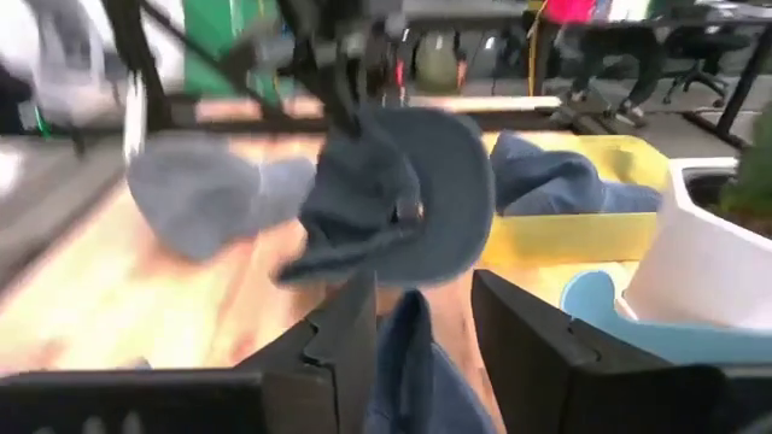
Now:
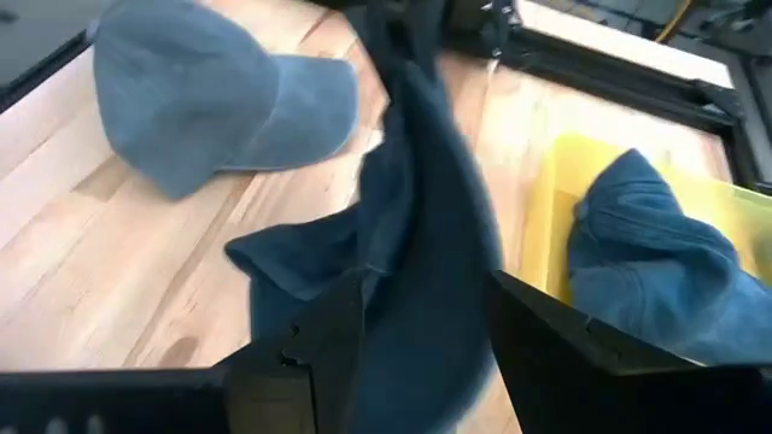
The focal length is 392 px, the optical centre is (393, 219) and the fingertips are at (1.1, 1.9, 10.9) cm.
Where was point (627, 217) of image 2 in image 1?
[519, 163]
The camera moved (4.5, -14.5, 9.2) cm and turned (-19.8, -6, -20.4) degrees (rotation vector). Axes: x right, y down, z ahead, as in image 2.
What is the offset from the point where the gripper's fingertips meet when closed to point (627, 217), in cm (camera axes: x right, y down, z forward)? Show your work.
In image 1: (519, 163)
Lens distortion: small
With the camera's turn undone = (519, 163) rotated by (19.8, 6, 20.4) degrees = (620, 74)
Disparity in y = 74 - 217 = -143 px
Pixels from centre = 74 - 219 = -145 px
Depth = (focal length * move down - pixels from centre * move ahead) / disparity = (392 * (-14.5) - (-145) * 9.2) / (-143) = (-5684 - (-1334)) / (-143) = -4350 / (-143) = 30.4 cm
Right of the camera: about 18.3 cm
Down from the camera: about -0.2 cm
Offset = (right, down, depth) - fingertips = (18.3, -0.2, 30.4) - (1.1, 1.9, 10.9) = (17.2, -2.1, 19.5) cm
Between the fingers? no
